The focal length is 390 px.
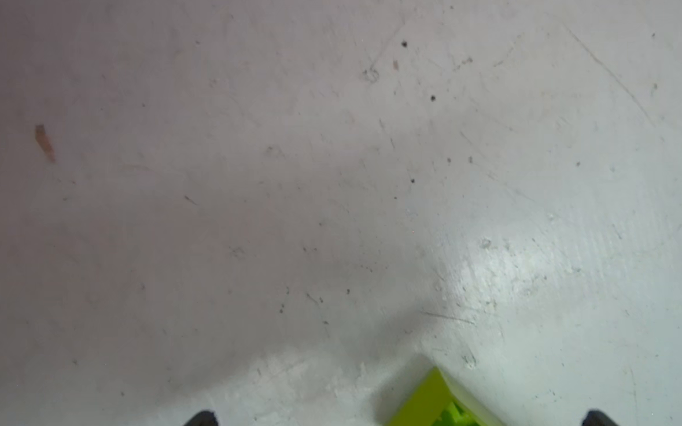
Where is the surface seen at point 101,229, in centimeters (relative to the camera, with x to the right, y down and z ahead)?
(-7.0, 0.5, 12.8)

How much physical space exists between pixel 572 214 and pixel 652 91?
5.3 cm

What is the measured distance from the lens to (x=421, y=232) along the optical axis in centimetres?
13.2

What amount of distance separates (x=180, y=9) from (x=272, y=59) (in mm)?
28

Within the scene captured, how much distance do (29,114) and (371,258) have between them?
0.105 meters

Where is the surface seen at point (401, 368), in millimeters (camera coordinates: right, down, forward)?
(22, 52, 137)

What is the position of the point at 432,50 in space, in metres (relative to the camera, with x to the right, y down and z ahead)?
(0.031, -0.050, 0.125)

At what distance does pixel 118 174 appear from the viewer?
0.126m

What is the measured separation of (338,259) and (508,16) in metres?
0.096

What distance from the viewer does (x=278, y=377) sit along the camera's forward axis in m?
0.136

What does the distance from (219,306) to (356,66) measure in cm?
8.4

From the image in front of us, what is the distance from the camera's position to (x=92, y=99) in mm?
123

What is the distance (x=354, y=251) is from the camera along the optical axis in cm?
13.2

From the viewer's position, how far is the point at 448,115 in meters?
0.127

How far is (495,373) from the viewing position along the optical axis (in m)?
0.139

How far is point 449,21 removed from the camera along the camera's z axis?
12.4 cm

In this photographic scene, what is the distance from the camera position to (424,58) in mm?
125
